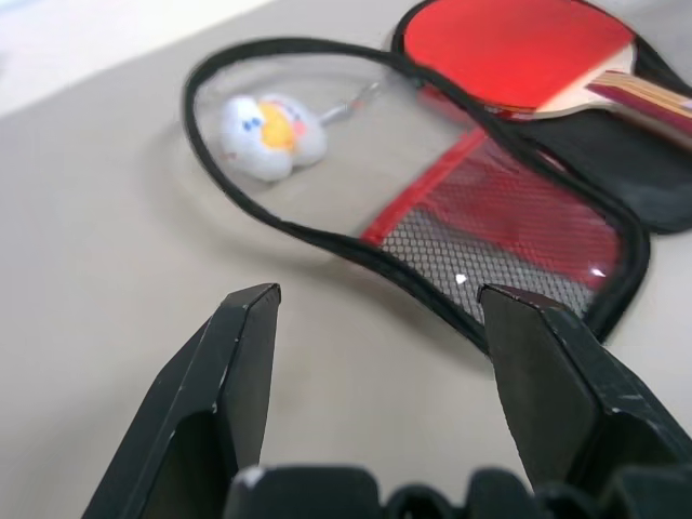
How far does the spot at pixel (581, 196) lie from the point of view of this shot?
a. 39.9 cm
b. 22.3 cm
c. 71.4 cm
b.
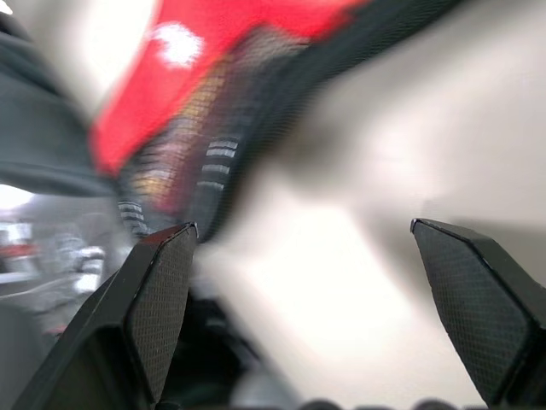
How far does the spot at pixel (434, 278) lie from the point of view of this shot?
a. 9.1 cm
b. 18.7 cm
a.
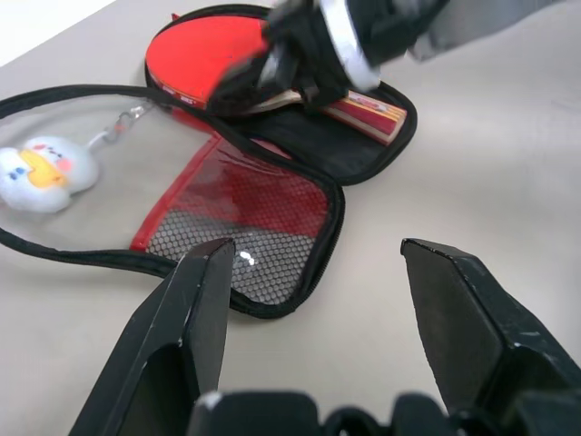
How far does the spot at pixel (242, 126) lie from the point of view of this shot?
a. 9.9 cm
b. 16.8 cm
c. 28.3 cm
c.
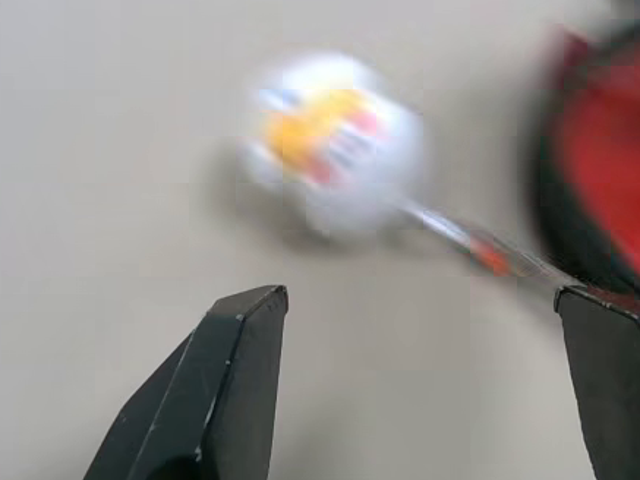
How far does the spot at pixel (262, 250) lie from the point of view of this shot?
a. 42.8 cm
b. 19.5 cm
b.
